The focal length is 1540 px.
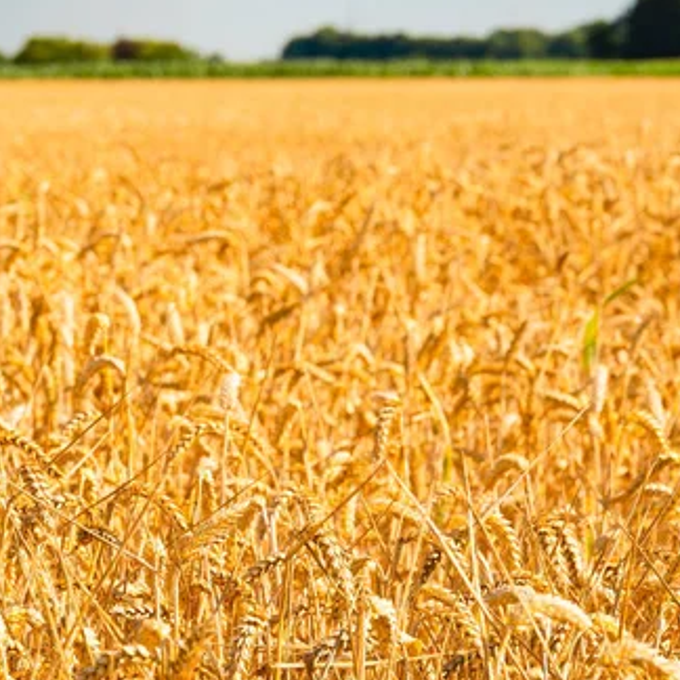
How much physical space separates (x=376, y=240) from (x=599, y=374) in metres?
3.82

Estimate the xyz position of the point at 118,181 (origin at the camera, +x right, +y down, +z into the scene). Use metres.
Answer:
(-1.39, -0.99, 9.64)

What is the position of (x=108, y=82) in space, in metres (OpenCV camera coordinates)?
(-9.88, -10.95, 65.28)

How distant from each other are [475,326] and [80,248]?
1.32m

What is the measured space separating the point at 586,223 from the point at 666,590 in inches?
215

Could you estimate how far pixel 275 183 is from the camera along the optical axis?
9.96 m

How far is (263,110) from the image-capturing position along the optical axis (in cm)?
2883

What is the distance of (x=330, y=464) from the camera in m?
3.04

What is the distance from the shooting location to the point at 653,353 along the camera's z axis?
4.97m

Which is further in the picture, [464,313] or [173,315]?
[464,313]

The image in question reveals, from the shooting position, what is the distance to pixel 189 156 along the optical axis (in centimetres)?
1416

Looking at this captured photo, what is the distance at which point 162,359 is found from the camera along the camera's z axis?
3.51 meters

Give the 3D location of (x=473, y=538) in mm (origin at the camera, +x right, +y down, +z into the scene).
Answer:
(180, 267, 2087)

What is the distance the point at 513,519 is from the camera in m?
3.54

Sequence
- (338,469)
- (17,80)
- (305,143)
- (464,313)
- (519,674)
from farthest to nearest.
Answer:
(17,80), (305,143), (464,313), (338,469), (519,674)

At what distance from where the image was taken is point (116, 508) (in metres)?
3.10

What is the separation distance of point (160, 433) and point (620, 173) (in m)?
7.00

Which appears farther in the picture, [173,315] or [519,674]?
[173,315]

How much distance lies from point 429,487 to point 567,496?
0.44 meters

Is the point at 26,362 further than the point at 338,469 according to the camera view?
Yes

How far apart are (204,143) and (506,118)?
737 centimetres

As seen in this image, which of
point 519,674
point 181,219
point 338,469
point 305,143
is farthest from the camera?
point 305,143

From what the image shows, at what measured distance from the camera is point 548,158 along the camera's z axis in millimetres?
10307
